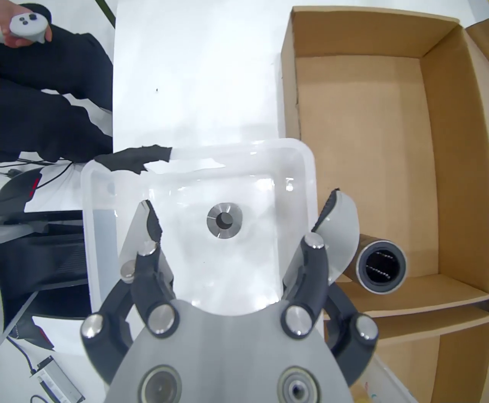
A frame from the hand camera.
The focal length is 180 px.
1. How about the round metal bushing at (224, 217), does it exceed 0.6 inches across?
Yes.
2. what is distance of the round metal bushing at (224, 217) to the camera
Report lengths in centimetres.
19.3 centimetres.
